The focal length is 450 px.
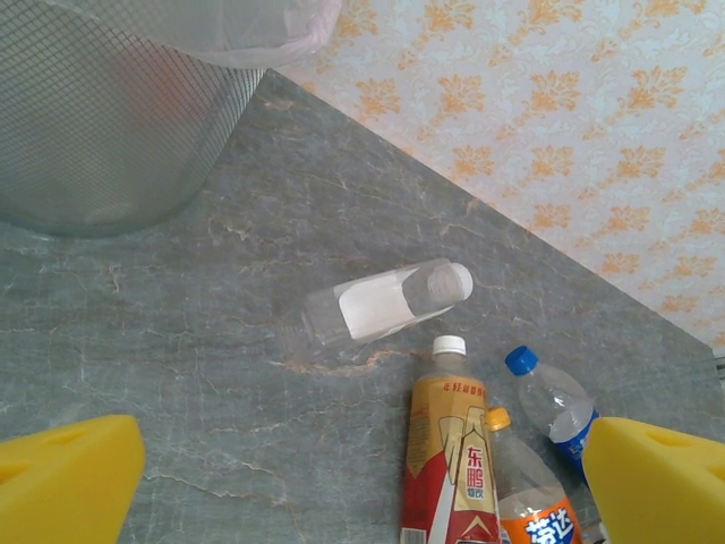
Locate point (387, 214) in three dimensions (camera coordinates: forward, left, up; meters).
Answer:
(0.498, -0.035, 0.065)

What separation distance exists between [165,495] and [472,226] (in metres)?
0.440

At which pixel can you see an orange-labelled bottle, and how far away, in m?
[532, 516], 0.361 m

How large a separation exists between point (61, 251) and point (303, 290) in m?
0.188

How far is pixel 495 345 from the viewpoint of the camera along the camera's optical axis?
0.502 metres

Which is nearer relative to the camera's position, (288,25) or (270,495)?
(288,25)

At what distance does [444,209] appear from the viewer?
0.553m

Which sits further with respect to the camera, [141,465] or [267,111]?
[267,111]

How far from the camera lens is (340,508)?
0.345 metres

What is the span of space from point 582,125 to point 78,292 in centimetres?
51.1

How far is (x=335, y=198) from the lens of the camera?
469 millimetres

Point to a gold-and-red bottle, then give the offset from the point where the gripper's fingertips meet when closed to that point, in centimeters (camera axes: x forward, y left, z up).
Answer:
(453, 455), offset (25.1, -7.4, -10.7)

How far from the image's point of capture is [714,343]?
2.495 feet

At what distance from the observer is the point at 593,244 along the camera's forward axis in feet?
2.066

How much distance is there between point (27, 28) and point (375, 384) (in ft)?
1.105

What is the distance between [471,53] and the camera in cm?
45.1

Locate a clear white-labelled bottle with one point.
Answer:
(385, 304)

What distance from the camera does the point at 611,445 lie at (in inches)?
3.35

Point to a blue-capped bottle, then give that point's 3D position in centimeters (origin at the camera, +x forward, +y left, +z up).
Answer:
(552, 401), at (45.5, -20.1, -13.2)

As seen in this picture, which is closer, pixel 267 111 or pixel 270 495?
pixel 270 495

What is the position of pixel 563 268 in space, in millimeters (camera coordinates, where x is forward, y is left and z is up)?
(634, -295, 7)
